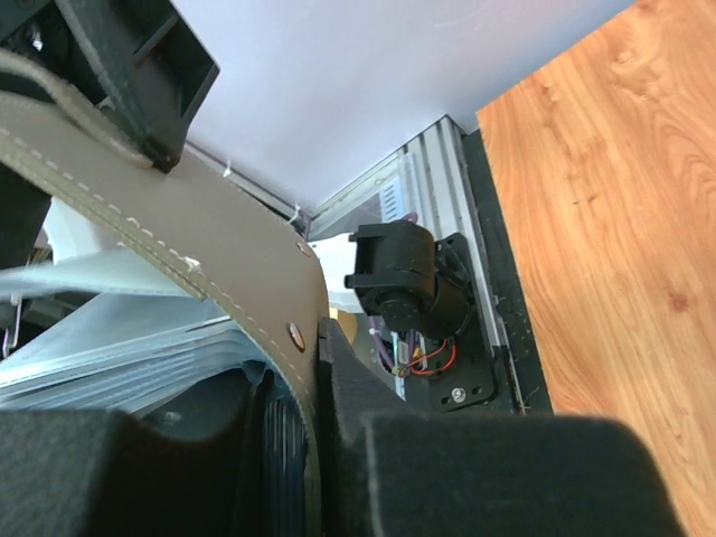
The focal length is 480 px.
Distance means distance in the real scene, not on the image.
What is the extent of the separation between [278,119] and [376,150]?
0.515 feet

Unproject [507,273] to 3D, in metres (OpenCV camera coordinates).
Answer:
(0.157, 0.005, 0.522)

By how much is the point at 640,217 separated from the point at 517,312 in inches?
5.42

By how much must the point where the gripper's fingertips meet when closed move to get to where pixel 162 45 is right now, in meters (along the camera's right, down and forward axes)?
(-0.053, -0.098, 0.018)

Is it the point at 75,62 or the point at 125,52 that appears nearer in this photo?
the point at 125,52

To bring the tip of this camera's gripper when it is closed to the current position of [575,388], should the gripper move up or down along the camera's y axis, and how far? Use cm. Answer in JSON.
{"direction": "down", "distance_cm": 8.1}

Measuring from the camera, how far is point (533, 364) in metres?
0.459

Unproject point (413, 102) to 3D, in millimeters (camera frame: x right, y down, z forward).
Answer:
(75, -230, 671)

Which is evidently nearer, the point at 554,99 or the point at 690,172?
the point at 690,172

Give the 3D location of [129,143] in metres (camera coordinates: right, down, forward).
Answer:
(-0.058, -0.032, 0.117)

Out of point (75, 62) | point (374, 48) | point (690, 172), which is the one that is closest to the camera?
point (75, 62)

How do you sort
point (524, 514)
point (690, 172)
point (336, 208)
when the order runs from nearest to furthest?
point (524, 514) → point (690, 172) → point (336, 208)

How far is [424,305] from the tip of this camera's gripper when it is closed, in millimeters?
296

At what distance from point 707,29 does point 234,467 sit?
583 millimetres

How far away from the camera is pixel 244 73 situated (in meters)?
0.623

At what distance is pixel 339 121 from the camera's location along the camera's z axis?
69.3 cm

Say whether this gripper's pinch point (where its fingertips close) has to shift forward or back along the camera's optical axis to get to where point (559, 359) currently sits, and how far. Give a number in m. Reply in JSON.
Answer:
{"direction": "forward", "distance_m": 0.282}

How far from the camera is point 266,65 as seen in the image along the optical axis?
24.23 inches

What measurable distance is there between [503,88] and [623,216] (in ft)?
0.946

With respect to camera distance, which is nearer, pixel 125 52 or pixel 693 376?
pixel 125 52

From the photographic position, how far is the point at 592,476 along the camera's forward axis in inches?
1.26

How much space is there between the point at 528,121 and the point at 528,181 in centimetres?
8.8

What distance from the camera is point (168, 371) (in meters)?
0.106

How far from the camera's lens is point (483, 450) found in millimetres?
33

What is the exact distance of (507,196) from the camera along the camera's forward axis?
0.550 metres

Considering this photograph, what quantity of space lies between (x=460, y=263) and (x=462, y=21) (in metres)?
0.293

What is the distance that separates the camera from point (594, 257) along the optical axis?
1.470 feet
